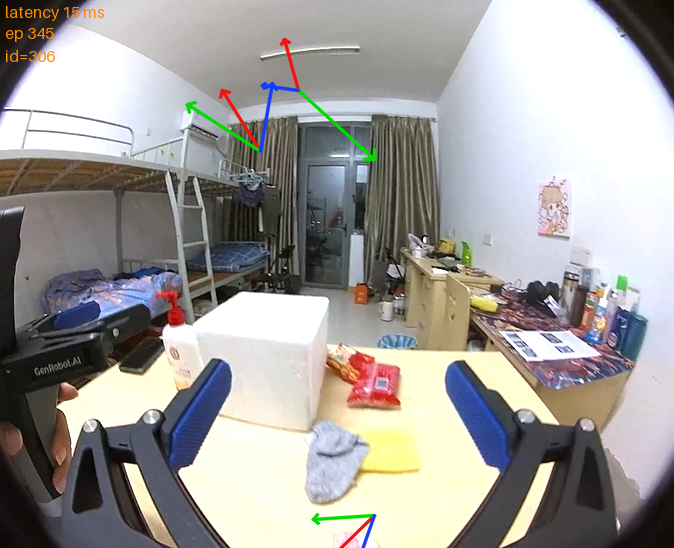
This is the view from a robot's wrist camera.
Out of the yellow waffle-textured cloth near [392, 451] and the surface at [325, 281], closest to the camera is the yellow waffle-textured cloth near [392, 451].
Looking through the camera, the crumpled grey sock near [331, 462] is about 0.3 m away.
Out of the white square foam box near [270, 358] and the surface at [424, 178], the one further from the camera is the surface at [424, 178].
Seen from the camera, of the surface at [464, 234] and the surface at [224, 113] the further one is the surface at [224, 113].
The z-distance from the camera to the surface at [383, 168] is 3.4 m.
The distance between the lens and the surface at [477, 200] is 2.1 m.
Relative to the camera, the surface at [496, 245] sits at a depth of 1.7 m.
